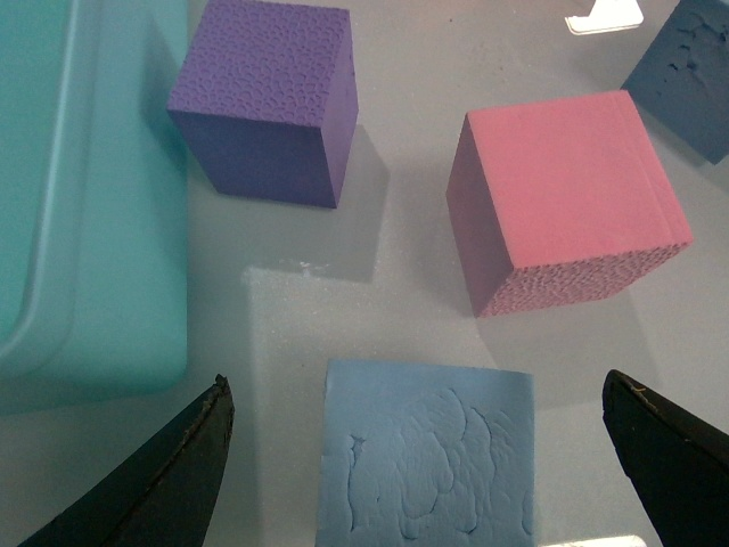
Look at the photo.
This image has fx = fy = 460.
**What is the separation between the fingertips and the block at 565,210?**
Roughly 3.4 inches.

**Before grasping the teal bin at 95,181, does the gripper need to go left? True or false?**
True.

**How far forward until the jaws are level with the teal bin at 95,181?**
Roughly 1.9 inches.

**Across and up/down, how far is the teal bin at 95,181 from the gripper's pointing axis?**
Left: 3.4 inches, up: 1.2 inches.

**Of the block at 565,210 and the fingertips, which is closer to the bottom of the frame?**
The fingertips.

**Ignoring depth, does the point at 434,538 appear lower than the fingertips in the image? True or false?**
True.

